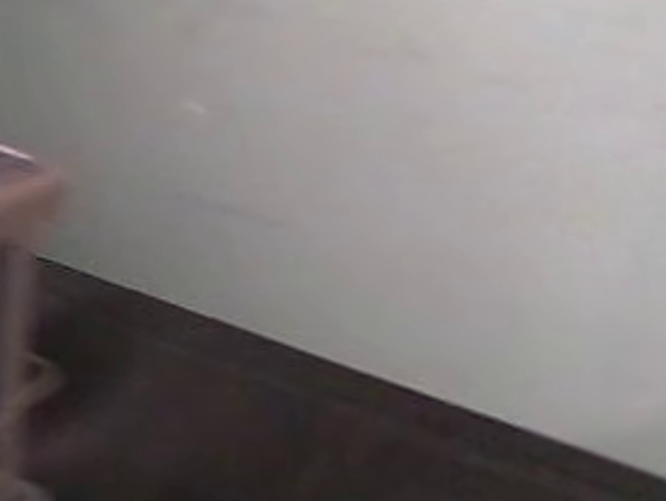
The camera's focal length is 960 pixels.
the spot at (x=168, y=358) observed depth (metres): 0.536
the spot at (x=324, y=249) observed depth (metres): 0.889
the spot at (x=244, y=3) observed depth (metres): 0.837
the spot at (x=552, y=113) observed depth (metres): 0.779
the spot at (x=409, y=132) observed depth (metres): 0.826
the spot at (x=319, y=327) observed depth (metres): 0.919
